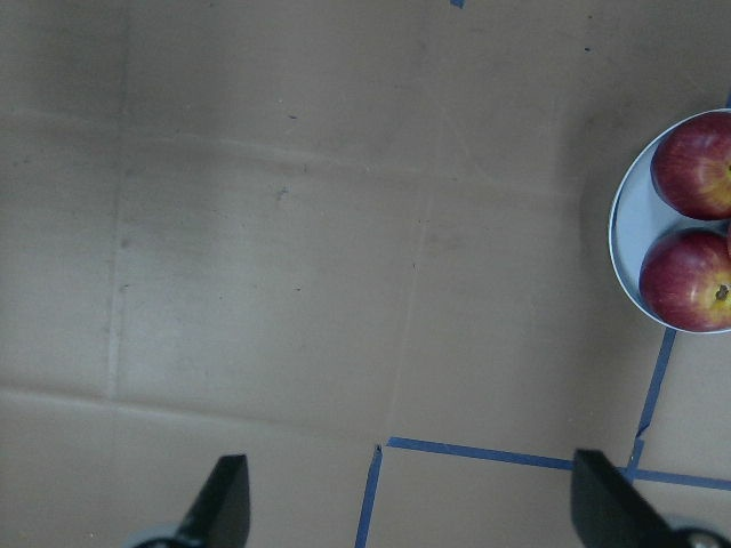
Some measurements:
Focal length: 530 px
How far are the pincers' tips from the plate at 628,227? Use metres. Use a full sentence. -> The gap between the jaw tips and the plate at 628,227 is about 0.362 m.
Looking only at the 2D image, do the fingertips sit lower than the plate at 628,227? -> Yes.
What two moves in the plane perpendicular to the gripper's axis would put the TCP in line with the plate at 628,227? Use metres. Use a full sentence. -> It's 0.203 m to the right and 0.068 m up in the gripper's frame.
